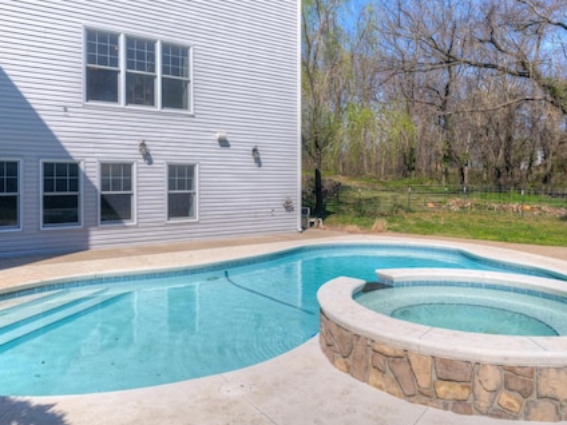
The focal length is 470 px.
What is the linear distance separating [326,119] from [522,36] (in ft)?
27.9

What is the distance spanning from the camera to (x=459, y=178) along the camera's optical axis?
68.7ft

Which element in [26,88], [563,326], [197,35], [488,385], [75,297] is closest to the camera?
[488,385]

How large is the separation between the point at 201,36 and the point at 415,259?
7.09 m

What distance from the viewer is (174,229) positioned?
10798 millimetres

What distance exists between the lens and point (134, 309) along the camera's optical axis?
21.1 ft

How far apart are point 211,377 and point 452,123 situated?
19.4m

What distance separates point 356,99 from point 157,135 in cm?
1333

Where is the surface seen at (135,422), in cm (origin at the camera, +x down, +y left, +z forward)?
(133, 94, 300)

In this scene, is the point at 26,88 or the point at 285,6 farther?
the point at 285,6

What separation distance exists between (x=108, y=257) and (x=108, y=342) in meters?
3.76

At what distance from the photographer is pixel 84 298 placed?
670 cm

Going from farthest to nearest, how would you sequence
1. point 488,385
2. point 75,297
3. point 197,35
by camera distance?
point 197,35
point 75,297
point 488,385

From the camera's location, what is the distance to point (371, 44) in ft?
69.8

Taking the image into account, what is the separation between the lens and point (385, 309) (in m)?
5.36

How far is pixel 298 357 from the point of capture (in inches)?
165

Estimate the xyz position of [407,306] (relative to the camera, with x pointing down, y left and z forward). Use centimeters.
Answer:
(110, -145, 558)

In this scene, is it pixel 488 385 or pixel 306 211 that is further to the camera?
pixel 306 211

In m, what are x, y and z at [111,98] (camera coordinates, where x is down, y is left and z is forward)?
(-2.44, 3.66, 9.72)

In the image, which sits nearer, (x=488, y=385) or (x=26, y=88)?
(x=488, y=385)

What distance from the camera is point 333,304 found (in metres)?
4.36

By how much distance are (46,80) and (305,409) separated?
328 inches

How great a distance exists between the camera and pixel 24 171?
8746 mm
